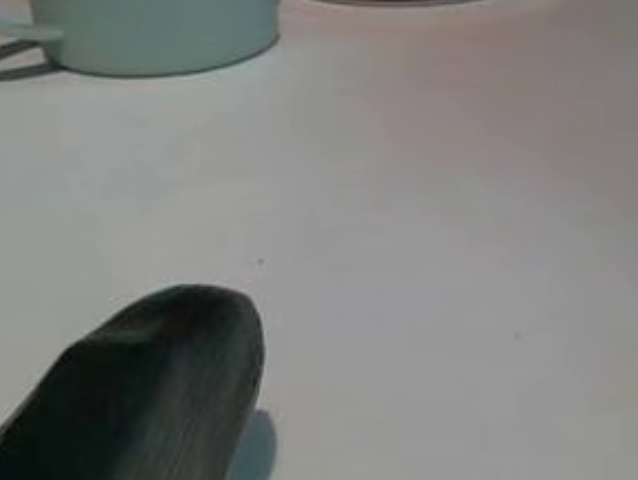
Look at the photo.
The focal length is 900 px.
the surface at x=590, y=265 depth from viewpoint - 18 cm.
the surface at x=73, y=300 depth (from camera) - 18 cm.
the surface at x=342, y=384 range from camera - 15 cm.
farther from camera (the surface at x=522, y=326 vs the surface at x=469, y=148) - The surface at x=469, y=148.
farther item, the surface at x=392, y=172 vs the surface at x=223, y=368 - The surface at x=392, y=172.
distance the surface at x=342, y=384 to the surface at x=392, y=172 - 8 cm.
